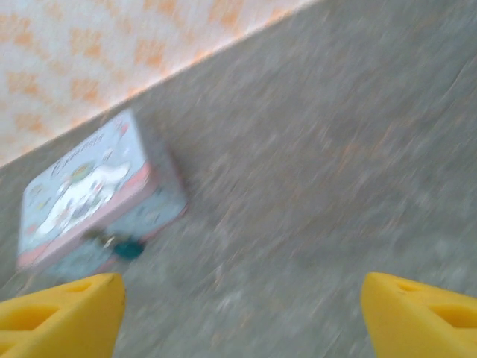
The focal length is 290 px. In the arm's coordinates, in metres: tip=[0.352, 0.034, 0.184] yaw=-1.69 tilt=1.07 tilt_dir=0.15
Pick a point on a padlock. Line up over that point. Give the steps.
Padlock: at (128, 248)
Going straight down, the gripper lands at: (336, 326)
Gap right in the image ~ -0.208 m
Gap up in the image ~ 0.082 m
Image right, in the arm's axes = (cos(yaw), sin(yaw)) = (cos(-1.69), sin(-1.69)) = (-0.119, -0.993)
Image up, in the arm's axes = (-sin(yaw), cos(yaw)) = (0.993, -0.119)
Move = gap right * image right + gap up * image up = -0.208 * (-0.119, -0.993) + 0.082 * (0.993, -0.119) = (0.106, 0.197) m
Goal = tip + move = (0.352, 0.034) + (0.106, 0.197) = (0.458, 0.231) m
Distance to move = sqrt(0.106**2 + 0.197**2) = 0.224 m
Lined up before the move (within 0.02 m)? 0.224 >= 0.02, so no
